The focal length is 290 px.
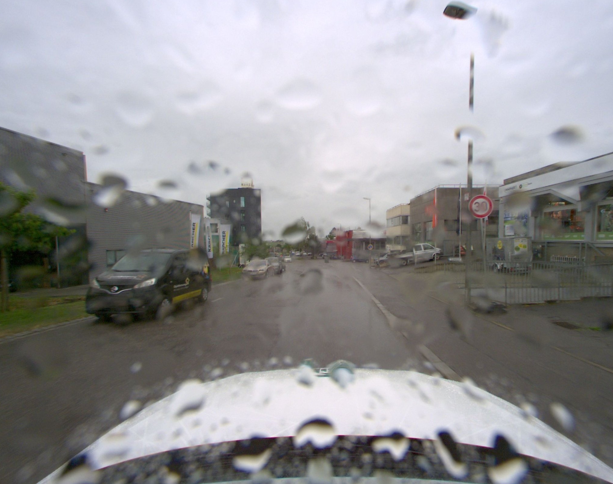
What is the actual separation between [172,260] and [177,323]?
8.81ft

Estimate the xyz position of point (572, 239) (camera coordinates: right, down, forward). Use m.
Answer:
(15.27, -0.16, 16.02)

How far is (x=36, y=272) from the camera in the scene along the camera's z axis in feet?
75.5

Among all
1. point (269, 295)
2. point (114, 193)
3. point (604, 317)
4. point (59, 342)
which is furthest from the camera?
point (114, 193)

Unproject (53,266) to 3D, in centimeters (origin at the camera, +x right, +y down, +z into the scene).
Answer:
(-1869, 190, 2287)

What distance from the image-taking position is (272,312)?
8.09 meters

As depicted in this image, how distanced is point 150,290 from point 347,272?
21.1 m

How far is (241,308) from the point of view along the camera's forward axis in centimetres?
892

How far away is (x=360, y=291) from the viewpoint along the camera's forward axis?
1252 centimetres

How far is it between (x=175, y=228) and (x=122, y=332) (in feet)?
91.6

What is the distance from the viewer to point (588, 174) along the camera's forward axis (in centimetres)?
1469

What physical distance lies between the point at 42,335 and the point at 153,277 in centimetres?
224

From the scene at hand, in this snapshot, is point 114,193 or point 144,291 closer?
point 144,291

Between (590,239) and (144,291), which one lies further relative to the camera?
(590,239)

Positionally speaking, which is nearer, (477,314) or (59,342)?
(59,342)

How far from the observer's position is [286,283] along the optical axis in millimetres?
17541

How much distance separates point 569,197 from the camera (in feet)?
49.5

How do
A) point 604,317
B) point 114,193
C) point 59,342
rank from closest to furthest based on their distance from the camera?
point 59,342
point 604,317
point 114,193

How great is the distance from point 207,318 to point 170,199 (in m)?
27.7

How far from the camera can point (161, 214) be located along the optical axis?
1209 inches

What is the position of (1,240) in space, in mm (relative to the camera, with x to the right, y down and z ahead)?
(-7880, -8, 8104)

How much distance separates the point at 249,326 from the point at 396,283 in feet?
32.6

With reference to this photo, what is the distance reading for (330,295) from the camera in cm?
1140
